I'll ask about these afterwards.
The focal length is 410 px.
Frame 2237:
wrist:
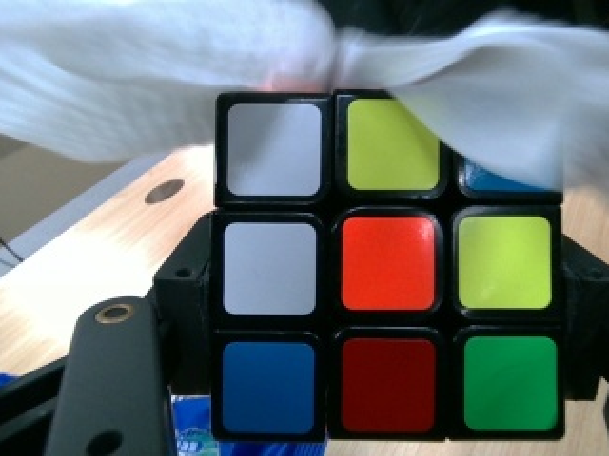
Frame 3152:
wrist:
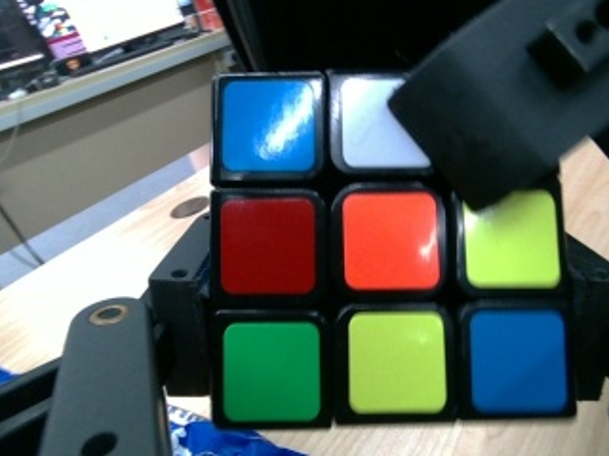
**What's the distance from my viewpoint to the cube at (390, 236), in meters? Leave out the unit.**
0.069

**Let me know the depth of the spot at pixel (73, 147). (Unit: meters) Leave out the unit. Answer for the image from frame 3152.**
1.474

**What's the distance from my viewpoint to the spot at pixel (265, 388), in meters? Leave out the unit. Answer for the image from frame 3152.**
0.071

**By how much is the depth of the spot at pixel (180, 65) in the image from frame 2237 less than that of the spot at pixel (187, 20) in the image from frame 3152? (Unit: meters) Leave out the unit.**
2.020

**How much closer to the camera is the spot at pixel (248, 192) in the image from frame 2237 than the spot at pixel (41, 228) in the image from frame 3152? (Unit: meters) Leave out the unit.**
1.367

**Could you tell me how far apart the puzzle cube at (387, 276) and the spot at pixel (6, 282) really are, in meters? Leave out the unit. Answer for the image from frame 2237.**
0.488

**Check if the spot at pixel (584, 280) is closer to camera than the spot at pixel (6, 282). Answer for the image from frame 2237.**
Yes

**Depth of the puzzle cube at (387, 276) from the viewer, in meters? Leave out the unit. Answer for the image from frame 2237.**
0.070

